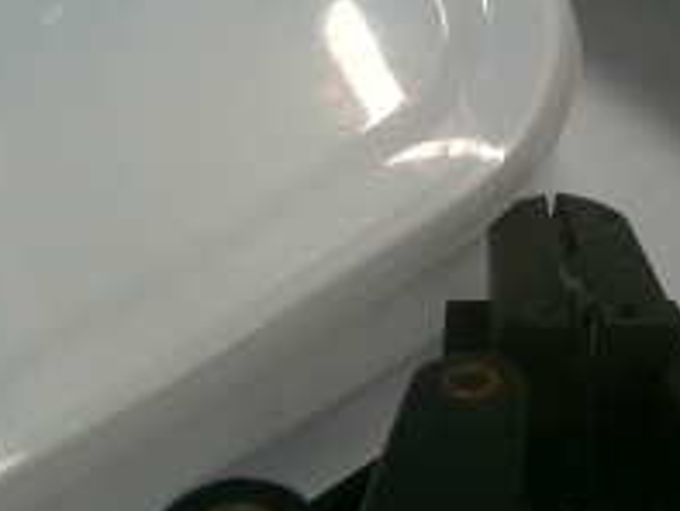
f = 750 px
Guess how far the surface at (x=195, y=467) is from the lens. 0.16 metres, roughly.
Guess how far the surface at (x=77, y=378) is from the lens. 0.16 metres, roughly.
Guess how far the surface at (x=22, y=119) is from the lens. 0.19 metres, roughly.
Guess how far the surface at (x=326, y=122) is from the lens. 0.17 metres, roughly.
